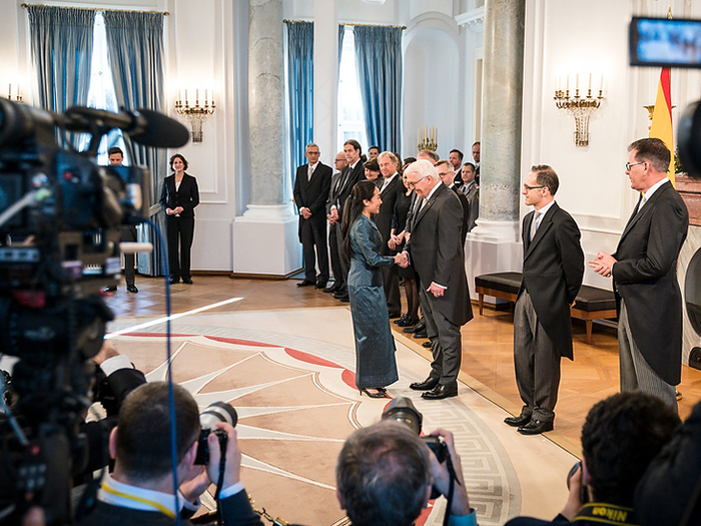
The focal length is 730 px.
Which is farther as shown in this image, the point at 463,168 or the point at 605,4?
the point at 463,168

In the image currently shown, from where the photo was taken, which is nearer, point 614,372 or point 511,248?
point 614,372

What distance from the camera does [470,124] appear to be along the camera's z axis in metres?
9.97

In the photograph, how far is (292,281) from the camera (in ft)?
27.9

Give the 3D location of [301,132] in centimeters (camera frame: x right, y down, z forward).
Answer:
(-64, -171, 961)

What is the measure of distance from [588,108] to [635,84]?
503mm

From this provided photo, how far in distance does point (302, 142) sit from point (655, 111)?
214 inches

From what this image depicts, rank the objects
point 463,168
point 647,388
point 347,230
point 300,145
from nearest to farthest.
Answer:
point 647,388, point 347,230, point 463,168, point 300,145

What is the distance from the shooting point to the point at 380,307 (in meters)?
4.28

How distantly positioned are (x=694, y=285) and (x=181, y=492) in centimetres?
416

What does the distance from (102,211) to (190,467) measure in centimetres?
72

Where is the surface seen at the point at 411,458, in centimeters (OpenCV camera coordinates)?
(12, 39, 146)

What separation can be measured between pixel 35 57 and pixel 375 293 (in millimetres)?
6282

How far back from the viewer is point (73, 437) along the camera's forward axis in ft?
3.82

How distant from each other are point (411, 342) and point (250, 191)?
3.64 m

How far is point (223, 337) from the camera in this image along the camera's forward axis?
5.85 meters

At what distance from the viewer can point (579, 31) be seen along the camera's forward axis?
609 centimetres

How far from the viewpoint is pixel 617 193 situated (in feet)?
19.1

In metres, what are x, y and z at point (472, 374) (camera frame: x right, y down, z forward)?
(0.81, 0.74, 4.90)

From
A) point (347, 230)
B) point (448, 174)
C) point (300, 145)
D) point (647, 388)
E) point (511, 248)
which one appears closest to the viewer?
point (647, 388)

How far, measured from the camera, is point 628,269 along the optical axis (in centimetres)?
329

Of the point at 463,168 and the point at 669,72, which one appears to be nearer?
the point at 669,72

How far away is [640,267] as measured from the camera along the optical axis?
10.7 feet
